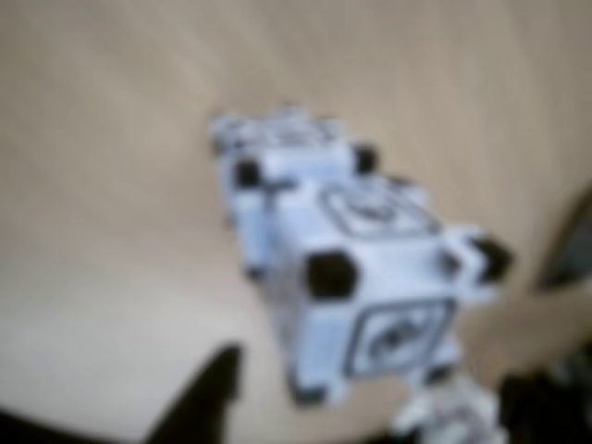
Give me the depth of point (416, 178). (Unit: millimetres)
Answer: 168 millimetres, roughly.
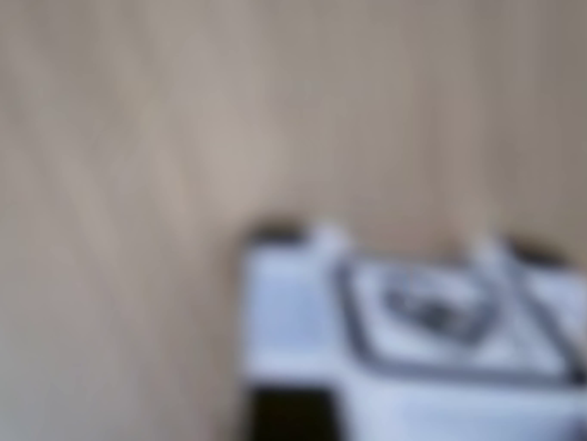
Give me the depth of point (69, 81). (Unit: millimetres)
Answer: 78 millimetres, roughly.
